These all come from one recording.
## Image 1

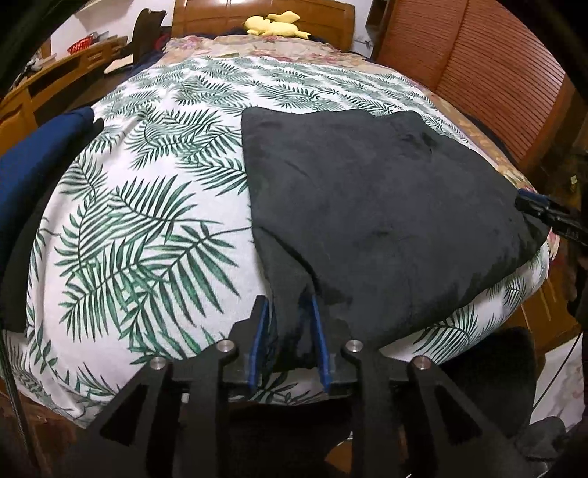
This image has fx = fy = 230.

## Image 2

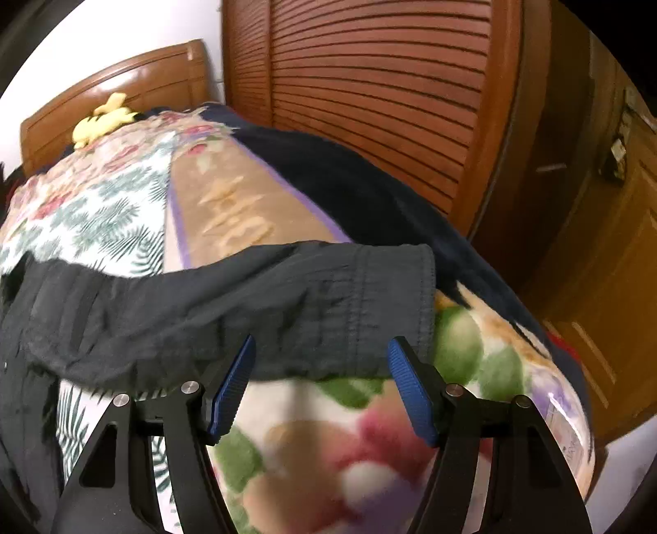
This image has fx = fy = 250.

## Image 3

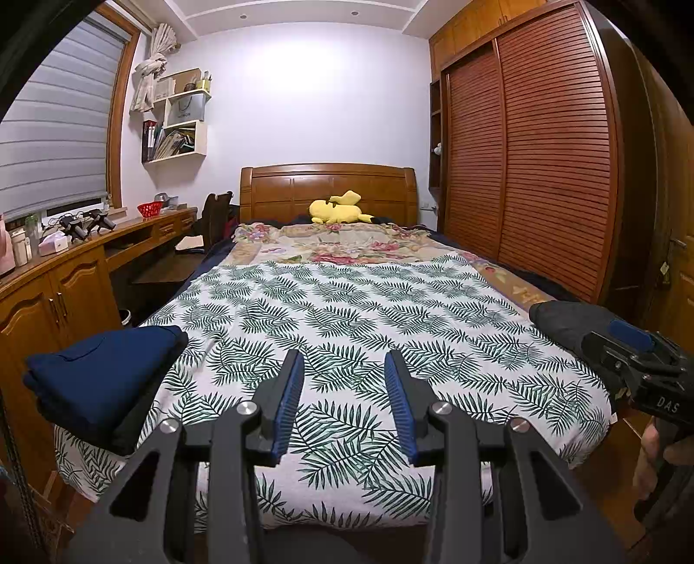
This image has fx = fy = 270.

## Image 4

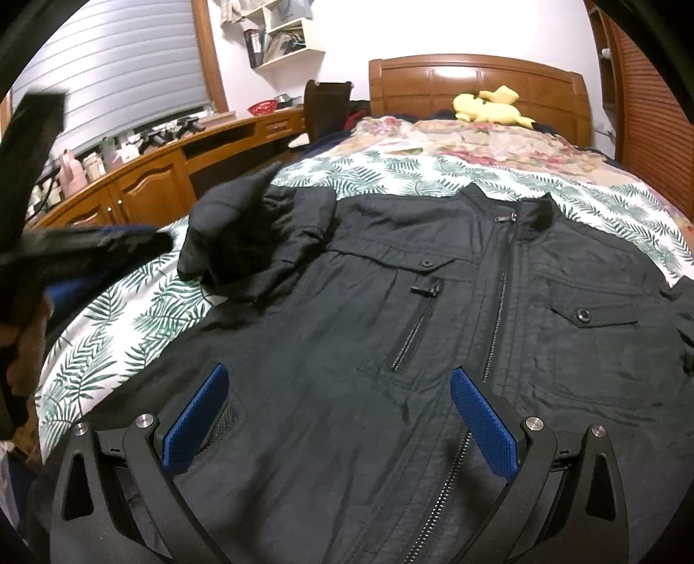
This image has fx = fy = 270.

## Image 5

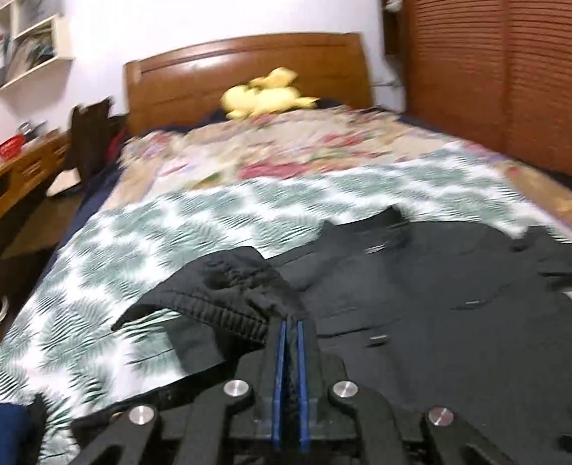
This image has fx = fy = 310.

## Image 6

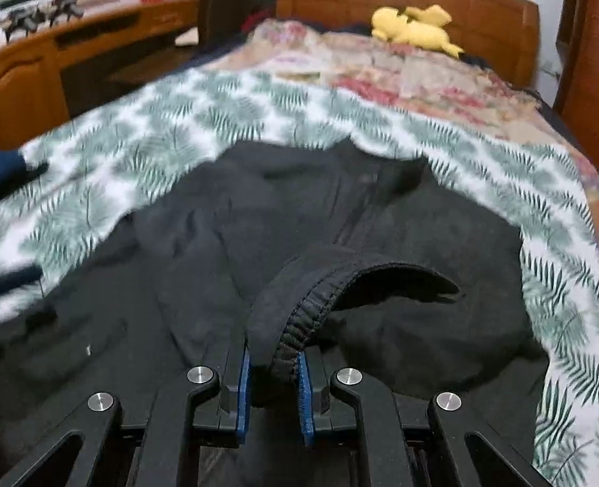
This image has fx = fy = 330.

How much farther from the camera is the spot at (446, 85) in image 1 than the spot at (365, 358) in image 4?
57.0 centimetres
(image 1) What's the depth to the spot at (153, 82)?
42.2 centimetres
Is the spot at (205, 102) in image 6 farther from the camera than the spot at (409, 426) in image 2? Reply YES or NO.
YES
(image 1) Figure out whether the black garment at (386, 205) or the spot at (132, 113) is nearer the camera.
The black garment at (386, 205)
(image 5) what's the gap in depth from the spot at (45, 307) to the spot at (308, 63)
114.7 centimetres
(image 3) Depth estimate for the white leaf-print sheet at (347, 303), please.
81.3 centimetres
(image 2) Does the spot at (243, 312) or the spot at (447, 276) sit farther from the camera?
The spot at (447, 276)
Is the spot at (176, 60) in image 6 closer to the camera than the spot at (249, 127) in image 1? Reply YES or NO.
NO
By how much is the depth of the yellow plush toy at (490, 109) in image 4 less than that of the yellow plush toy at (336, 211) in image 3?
88.0 centimetres
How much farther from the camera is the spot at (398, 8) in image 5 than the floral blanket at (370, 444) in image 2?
114.5 centimetres
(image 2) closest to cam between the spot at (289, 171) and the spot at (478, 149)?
The spot at (478, 149)
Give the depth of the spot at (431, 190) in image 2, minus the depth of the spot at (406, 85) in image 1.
-38.3 centimetres
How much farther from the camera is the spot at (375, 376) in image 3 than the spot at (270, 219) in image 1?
34.4 centimetres
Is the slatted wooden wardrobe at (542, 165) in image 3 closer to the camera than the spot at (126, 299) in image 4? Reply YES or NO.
NO
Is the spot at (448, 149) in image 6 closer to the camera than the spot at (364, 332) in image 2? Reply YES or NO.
NO
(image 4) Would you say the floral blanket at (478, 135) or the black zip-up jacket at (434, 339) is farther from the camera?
The floral blanket
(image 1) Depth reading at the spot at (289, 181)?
18.0 centimetres
